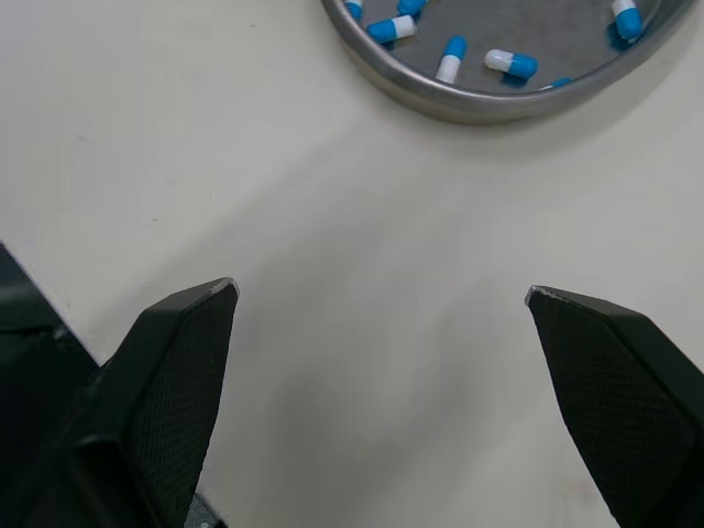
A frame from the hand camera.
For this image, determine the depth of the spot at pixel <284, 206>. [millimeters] 156
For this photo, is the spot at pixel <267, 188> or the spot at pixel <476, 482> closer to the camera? spot at pixel <476, 482>
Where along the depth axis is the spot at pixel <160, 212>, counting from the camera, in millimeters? 153
